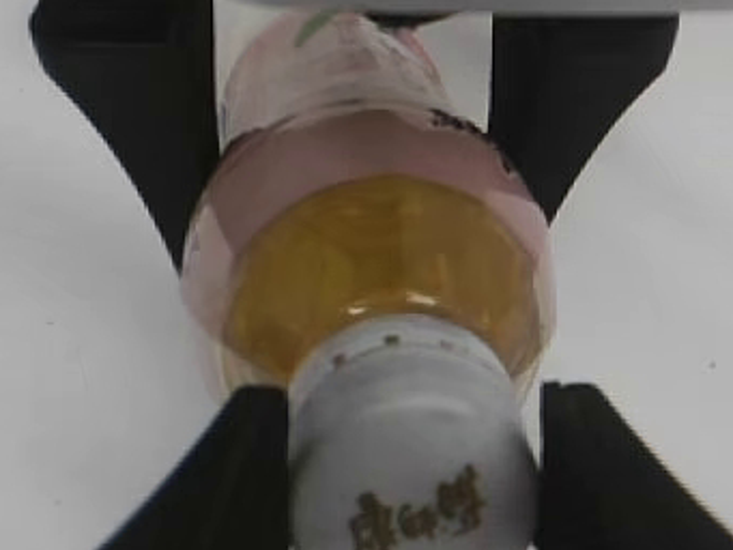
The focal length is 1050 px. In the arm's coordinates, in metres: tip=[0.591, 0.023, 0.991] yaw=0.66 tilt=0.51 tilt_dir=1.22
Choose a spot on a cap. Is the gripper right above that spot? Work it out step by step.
Cap: at (413, 493)
Spot straight below the gripper: (418, 470)
Offset right in the picture: about -0.005 m
Offset up in the picture: about 0.001 m
Picture right, in the arm's axes = (cos(yaw), sin(yaw)) = (cos(0.66), sin(0.66)) = (0.790, 0.613)
Picture up, in the arm's axes = (-sin(yaw), cos(yaw)) = (-0.613, 0.790)
Move = offset right * picture right + offset up * picture up = -0.005 * (0.790, 0.613) + 0.001 * (-0.613, 0.790) = (-0.005, -0.002) m
Goal = tip + move = (0.591, 0.023) + (-0.005, -0.002) = (0.586, 0.021) m
Length of the move = sqrt((-0.005)^2 + (-0.002)^2) = 0.005 m
Lined up (within 0.02 m)? 0.005 < 0.02, so yes
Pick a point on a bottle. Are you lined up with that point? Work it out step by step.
Bottle: at (370, 256)
Spot straight below the gripper: (418, 470)
Offset right in the picture: about 0.001 m
Offset up in the picture: about 0.022 m
Picture right, in the arm's axes = (cos(yaw), sin(yaw)) = (cos(0.66), sin(0.66)) = (0.790, 0.613)
Picture up, in the arm's axes = (-sin(yaw), cos(yaw)) = (-0.613, 0.790)
Move = offset right * picture right + offset up * picture up = 0.001 * (0.790, 0.613) + 0.022 * (-0.613, 0.790) = (-0.013, 0.018) m
Goal = tip + move = (0.591, 0.023) + (-0.013, 0.018) = (0.578, 0.041) m
Length of the move = sqrt((-0.013)^2 + 0.018^2) = 0.022 m
Lined up (within 0.02 m)? 0.022 >= 0.02, so no
